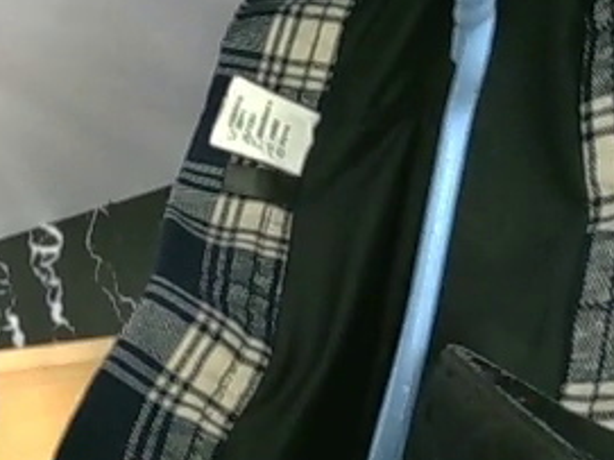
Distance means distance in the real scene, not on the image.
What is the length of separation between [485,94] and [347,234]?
0.07 metres

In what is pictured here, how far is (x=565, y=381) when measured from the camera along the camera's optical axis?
0.23 metres

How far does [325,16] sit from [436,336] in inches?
5.76

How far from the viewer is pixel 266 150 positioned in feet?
1.10

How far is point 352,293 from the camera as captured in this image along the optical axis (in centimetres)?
29.5

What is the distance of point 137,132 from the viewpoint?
25.14 inches

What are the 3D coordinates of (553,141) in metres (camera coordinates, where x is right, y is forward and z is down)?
(0.067, 0.253, -0.024)

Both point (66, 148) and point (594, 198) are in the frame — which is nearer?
point (594, 198)

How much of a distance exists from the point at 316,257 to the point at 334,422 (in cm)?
6.4

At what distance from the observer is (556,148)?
252 mm

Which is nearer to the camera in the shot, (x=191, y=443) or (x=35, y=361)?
(x=191, y=443)

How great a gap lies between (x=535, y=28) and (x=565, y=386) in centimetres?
10.1

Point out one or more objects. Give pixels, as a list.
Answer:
- blue wire hanger (440,263)

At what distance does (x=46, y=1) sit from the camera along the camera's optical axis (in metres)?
0.51

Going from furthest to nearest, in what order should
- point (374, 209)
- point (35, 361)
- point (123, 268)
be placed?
point (123, 268) > point (35, 361) > point (374, 209)

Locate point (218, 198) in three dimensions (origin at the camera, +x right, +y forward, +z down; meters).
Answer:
(-0.033, 0.327, -0.012)

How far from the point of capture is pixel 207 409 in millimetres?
259

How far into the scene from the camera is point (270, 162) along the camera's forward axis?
335 millimetres
